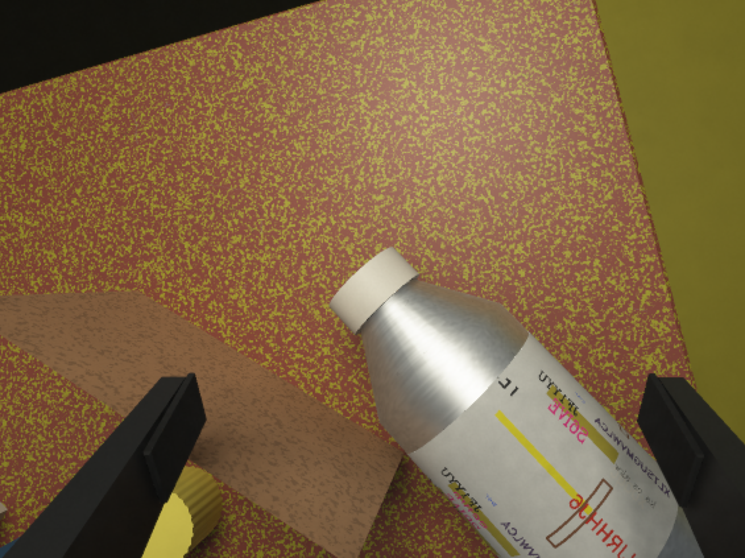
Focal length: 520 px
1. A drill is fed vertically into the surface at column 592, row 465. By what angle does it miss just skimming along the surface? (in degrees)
approximately 57 deg
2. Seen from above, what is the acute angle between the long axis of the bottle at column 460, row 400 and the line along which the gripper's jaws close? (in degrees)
approximately 46 deg
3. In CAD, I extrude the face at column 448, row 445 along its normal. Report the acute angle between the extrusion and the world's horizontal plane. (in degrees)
approximately 68 deg
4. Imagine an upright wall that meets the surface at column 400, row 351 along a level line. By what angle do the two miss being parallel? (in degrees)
approximately 58 deg
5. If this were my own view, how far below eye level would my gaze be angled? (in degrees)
approximately 78 deg
